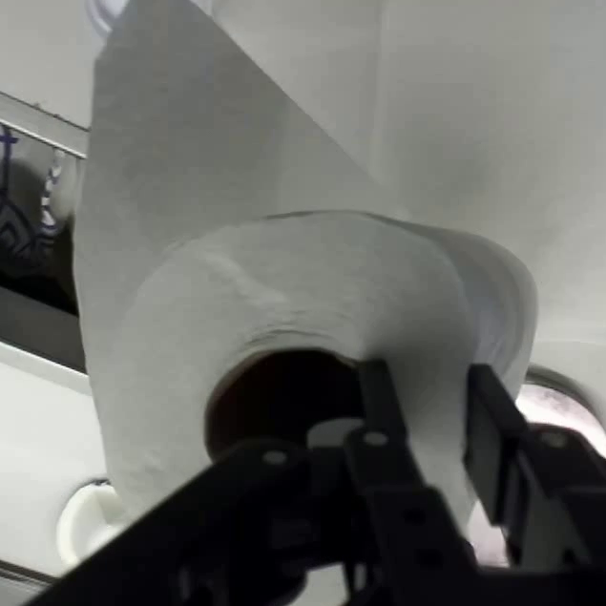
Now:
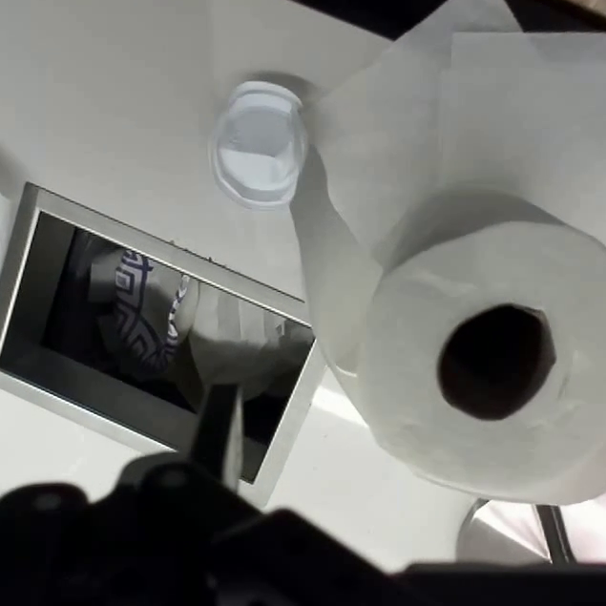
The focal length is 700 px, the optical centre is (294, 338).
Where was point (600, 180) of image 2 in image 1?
[569, 34]
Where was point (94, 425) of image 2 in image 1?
out of view
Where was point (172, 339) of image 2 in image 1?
[48, 228]
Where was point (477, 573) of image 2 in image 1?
on the gripper
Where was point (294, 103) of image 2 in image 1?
out of view
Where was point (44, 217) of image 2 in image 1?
out of view
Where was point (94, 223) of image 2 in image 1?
out of view
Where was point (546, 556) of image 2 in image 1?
hidden
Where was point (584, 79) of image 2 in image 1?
out of view
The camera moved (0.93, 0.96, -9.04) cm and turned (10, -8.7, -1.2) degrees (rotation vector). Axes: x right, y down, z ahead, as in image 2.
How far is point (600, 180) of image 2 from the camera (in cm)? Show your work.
Same point in image 1: (569, 34)
Lens distortion: small
With the camera's turn undone = (569, 34) rotated by (-10, 8.7, 1.2) degrees = (685, 161)
Parallax in x = 685 - 600 = 85 px
Pixels from centre = 685 - 294 = 391 px
Depth = (focal length * move right - pixels from centre * move ahead) / parallax = (700 * 0.93 - 391 * (-9.04)) / 85 = (651 - (-3534.64)) / 85 = 4185.64 / 85 = 49.2 cm
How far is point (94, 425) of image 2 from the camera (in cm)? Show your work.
Same point in image 1: out of view, so can't triangulate
Estimated depth ≈ 63.0 cm
